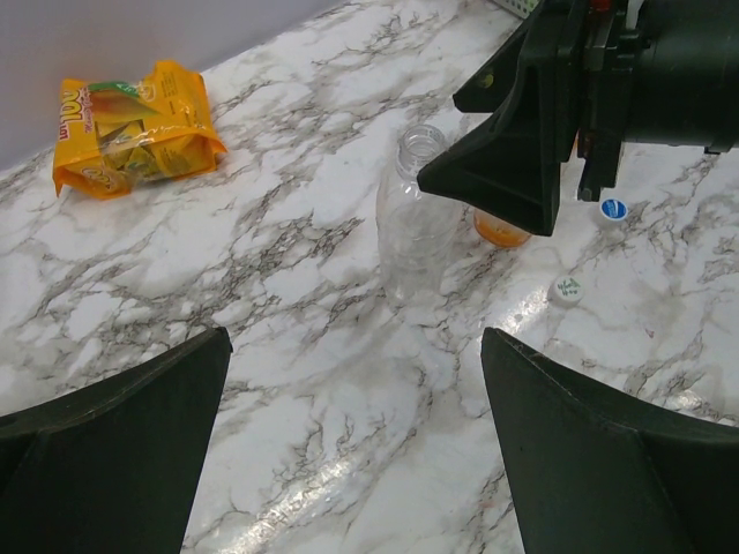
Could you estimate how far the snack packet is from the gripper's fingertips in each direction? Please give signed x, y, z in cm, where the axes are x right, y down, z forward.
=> (-25.2, -17.4, 32.4)
